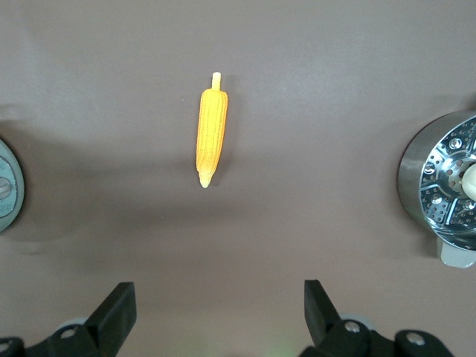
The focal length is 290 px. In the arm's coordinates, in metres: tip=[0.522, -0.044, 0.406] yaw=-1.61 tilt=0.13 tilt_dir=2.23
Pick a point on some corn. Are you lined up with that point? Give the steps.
Corn: at (213, 102)
Going straight down, the gripper lands at: (253, 168)
Offset right in the image ≈ -0.066 m
Offset up in the image ≈ 0.125 m
Image right, in the arm's axes = (cos(yaw), sin(yaw)) = (cos(-1.61), sin(-1.61)) = (-0.039, -0.999)
Image up, in the arm's axes = (-sin(yaw), cos(yaw)) = (0.999, -0.039)
Move = offset right × image right + offset up × image up = -0.066 × (-0.039, -0.999) + 0.125 × (0.999, -0.039) = (0.127, 0.061) m
Goal = tip + move = (0.522, -0.044) + (0.127, 0.061) = (0.649, 0.017) m
Distance to move = √(0.127² + 0.061²) = 0.141 m
Lined up (within 0.02 m)? 0.141 ≥ 0.02, so no
